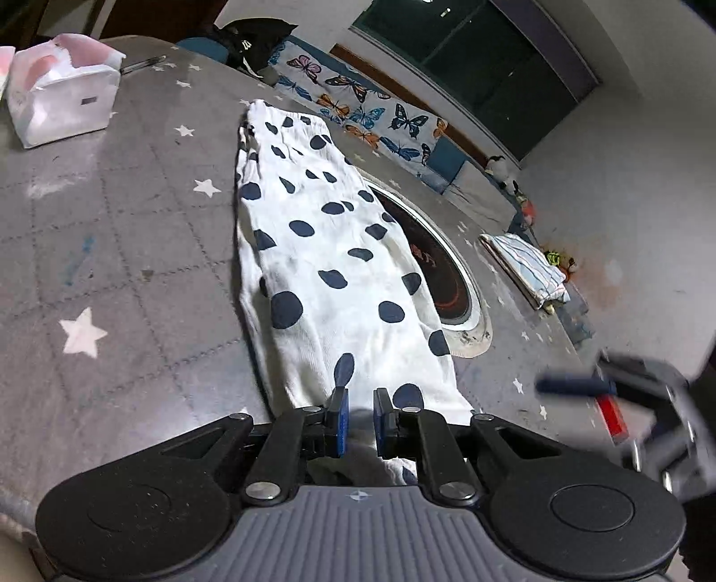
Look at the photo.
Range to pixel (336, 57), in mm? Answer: Somewhere near 1723 millimetres.
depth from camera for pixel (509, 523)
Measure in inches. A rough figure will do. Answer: It's about 2 inches away.
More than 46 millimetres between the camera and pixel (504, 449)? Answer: Yes.
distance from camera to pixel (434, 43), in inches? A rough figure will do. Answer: The depth is 80 inches.
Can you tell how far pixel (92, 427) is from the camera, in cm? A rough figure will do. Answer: Depth: 10 centimetres.
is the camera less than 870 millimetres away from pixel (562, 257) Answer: No.
